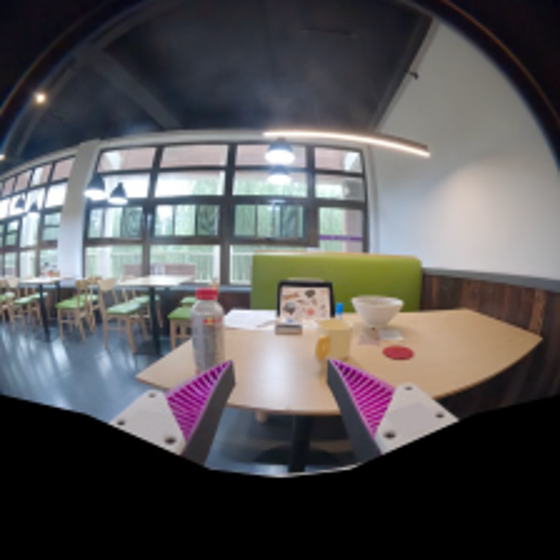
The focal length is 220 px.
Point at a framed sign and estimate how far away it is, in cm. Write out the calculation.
Location: (303, 303)
Opposite edges: (278, 300), (333, 300)
Span in the image = 333 − 278 = 55 px
Physical span ≈ 25.2 cm
Depth = focal length × physical span ÷ span in the image = 220 × 25.2 ÷ 55 = 100.8 cm
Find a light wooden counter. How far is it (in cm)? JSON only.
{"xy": [276, 371], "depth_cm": 44.9}
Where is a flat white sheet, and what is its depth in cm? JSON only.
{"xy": [248, 321], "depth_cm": 86.3}
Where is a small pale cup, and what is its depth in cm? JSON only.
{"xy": [338, 331], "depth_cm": 47.6}
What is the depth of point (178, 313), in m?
2.154
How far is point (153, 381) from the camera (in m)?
0.340
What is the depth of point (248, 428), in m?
1.215
